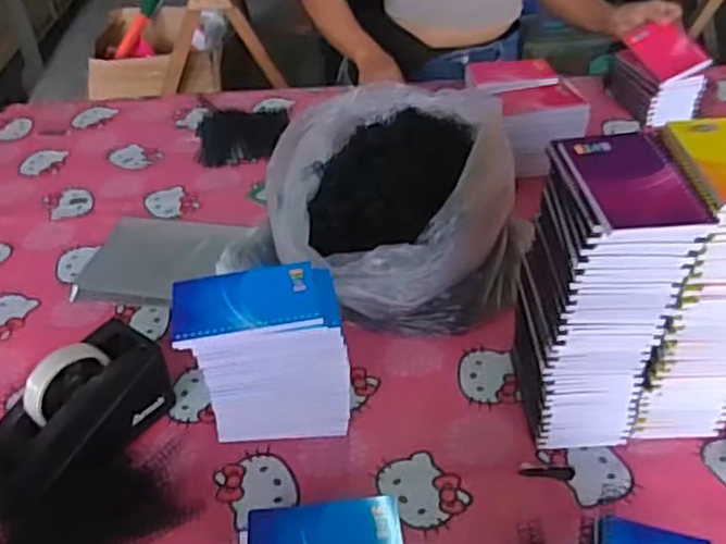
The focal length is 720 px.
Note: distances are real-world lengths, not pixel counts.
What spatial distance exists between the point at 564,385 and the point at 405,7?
0.96 metres

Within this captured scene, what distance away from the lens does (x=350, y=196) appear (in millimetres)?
842

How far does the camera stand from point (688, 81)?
118.0 centimetres

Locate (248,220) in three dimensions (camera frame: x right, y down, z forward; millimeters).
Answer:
(-168, -76, 1051)

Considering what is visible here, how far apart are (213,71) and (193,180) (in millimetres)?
1572

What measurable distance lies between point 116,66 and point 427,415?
2.21m

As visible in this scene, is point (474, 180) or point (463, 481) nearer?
point (463, 481)

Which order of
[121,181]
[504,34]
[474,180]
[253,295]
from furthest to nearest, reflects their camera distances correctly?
[504,34]
[121,181]
[474,180]
[253,295]

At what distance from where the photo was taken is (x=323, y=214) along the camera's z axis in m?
0.83

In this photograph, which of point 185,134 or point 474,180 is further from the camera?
point 185,134

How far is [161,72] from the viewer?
2.64 metres

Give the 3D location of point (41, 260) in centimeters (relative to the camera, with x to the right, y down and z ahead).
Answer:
(-44.7, -1.6, 99.8)

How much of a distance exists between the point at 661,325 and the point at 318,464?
347 millimetres

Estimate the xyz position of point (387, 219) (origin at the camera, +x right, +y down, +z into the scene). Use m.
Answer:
(0.028, -0.060, 0.813)

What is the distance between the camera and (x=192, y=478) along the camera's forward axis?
0.71m

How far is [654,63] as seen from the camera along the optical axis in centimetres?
123.2

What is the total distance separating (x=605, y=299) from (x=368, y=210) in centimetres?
32.0

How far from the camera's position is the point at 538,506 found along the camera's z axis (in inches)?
26.39

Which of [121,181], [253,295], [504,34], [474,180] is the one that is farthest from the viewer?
[504,34]

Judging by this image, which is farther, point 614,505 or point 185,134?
point 185,134

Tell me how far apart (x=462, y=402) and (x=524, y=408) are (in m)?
0.07

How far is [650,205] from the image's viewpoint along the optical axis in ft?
1.78

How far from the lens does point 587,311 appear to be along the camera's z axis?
1.942ft
